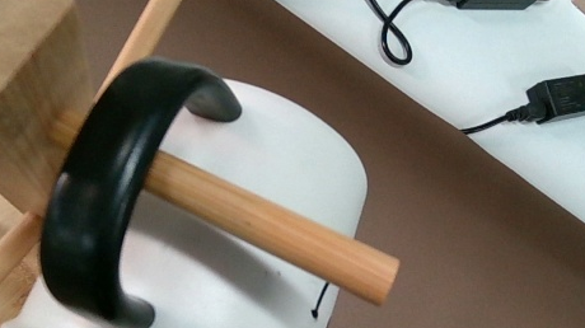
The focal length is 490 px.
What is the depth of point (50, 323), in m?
0.109
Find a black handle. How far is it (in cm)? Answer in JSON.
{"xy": [103, 174], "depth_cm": 8.3}
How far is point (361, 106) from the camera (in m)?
0.495
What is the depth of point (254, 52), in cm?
46.8
